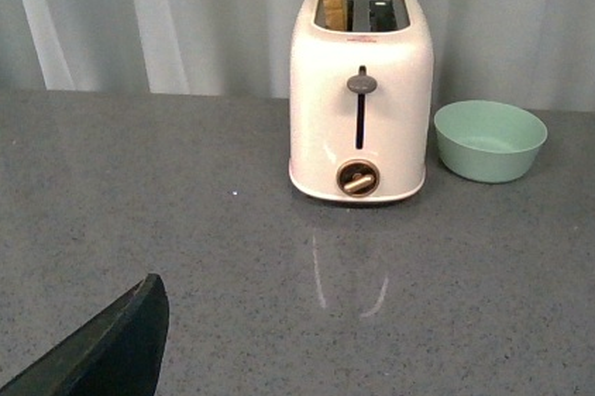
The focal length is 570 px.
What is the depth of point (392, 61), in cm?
46.7
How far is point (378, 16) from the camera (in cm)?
55.4
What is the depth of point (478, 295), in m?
0.451
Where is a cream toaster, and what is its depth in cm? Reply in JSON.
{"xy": [360, 81], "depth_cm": 45.2}
